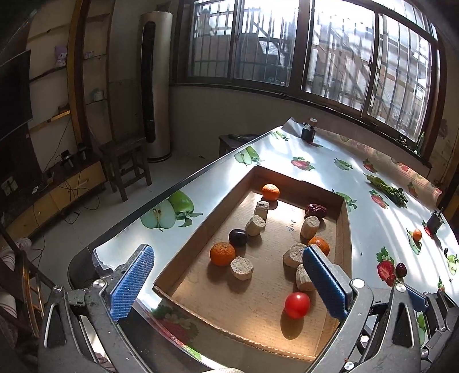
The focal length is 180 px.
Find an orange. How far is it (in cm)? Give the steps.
Position in the image: (222, 251)
Opposite edges: (209, 254), (235, 254)
Size in the image = 235 - 209 = 26 px
Physical size ≈ 3.1 cm
Distance = focal length × physical size / size in the image = 180 × 3.1 / 26 = 21.5 cm
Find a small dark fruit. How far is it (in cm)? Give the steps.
Position in the image: (238, 237)
Opposite edges: (228, 237), (248, 237)
Size in the image = 248 - 228 = 20 px
Physical size ≈ 2.6 cm
Distance = focal length × physical size / size in the image = 180 × 2.6 / 20 = 23.4 cm
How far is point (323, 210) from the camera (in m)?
0.285
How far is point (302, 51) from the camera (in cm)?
100.5
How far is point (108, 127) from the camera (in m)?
1.388
